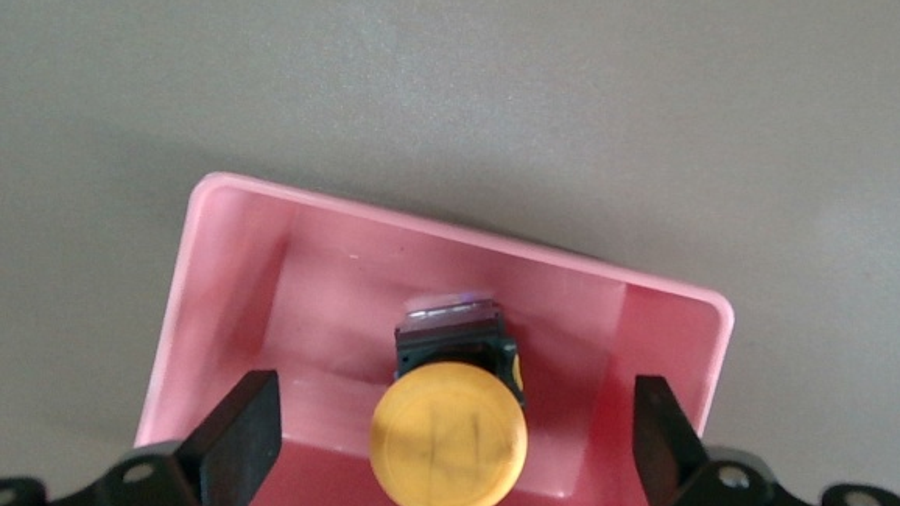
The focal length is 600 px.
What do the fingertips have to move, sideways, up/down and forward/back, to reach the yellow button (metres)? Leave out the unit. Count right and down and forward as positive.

(-0.003, 0.002, -0.020)

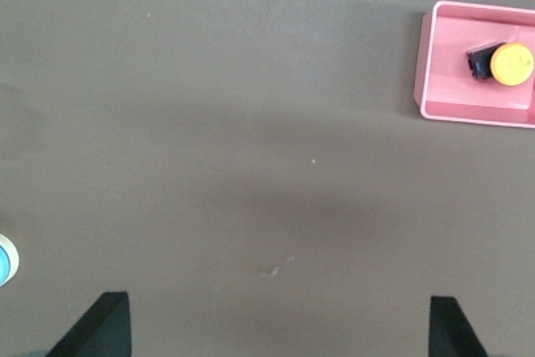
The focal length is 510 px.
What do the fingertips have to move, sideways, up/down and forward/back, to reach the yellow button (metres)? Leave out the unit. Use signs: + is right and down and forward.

(0.189, -0.081, 0.304)

